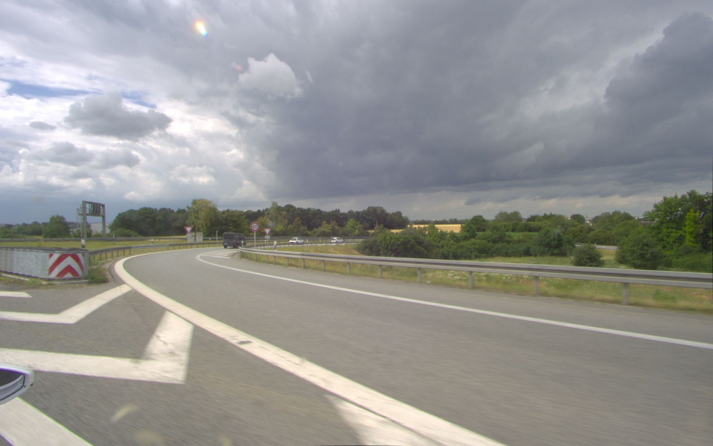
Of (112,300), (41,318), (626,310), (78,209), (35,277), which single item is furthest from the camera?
(78,209)

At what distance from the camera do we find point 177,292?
380 inches

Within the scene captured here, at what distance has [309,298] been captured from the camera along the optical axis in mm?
8995

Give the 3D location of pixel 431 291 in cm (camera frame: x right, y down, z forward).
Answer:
(213, 170, 1048)

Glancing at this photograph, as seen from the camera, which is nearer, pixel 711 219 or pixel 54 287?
pixel 54 287

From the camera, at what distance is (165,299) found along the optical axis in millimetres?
8558

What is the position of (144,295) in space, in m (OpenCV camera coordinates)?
(-5.24, 1.56, 8.99)

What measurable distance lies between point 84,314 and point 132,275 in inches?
304

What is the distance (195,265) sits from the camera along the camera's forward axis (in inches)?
775

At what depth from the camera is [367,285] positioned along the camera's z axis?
38.8 feet

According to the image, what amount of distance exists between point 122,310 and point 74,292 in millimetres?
3376

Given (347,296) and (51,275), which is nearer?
(347,296)

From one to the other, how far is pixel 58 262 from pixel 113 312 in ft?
19.4

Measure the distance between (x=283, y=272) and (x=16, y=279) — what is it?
349 inches

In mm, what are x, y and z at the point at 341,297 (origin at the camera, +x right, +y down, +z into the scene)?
(-390, 1636, 9126)

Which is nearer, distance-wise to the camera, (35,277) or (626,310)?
(626,310)

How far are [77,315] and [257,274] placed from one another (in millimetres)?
8417

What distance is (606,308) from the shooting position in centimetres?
795

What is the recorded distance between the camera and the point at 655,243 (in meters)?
72.5

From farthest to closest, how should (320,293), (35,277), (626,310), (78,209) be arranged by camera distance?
1. (78,209)
2. (35,277)
3. (320,293)
4. (626,310)

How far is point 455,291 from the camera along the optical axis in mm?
10525

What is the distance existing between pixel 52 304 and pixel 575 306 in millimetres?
11379

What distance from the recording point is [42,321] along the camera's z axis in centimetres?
623
